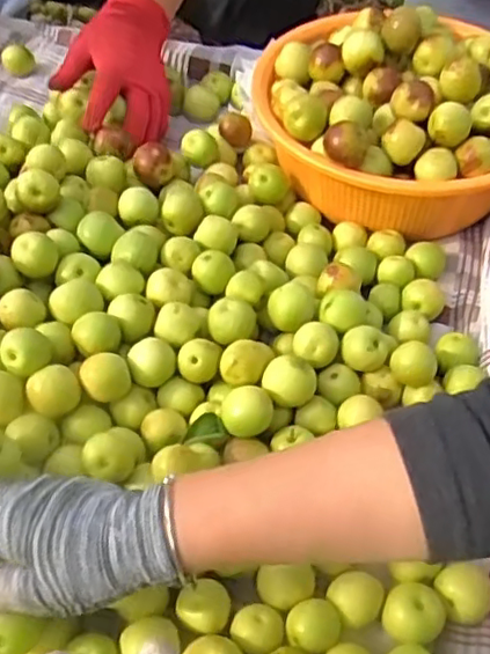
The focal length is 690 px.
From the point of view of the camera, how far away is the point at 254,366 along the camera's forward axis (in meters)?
0.466

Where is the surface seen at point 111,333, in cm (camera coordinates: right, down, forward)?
(-9.1, 0.6, 48.4)

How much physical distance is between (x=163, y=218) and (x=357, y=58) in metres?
0.210

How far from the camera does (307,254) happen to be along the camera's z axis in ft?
1.901

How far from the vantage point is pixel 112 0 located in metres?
0.709

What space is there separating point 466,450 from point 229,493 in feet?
0.362

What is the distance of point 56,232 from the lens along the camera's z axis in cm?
54.5

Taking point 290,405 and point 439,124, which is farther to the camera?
point 439,124

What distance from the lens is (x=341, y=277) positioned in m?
0.522

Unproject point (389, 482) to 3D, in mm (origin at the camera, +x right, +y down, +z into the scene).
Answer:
(67, 72, 313)

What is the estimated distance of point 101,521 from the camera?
326mm

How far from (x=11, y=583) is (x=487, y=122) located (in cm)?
49.5

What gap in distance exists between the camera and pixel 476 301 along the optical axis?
22.41 inches

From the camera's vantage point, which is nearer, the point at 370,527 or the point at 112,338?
the point at 370,527

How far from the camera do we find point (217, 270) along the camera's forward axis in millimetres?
531

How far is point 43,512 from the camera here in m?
0.330

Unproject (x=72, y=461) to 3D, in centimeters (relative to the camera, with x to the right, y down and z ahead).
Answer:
(-10.9, 8.5, 43.5)

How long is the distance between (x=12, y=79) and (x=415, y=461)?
2.172ft

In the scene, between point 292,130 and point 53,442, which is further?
point 292,130

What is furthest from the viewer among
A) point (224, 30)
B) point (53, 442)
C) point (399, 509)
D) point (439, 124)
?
point (224, 30)

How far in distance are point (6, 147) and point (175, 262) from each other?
0.196 m

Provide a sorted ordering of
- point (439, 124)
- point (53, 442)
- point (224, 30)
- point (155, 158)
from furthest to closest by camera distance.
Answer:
point (224, 30) > point (155, 158) > point (439, 124) > point (53, 442)

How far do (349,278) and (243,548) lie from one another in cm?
26.4
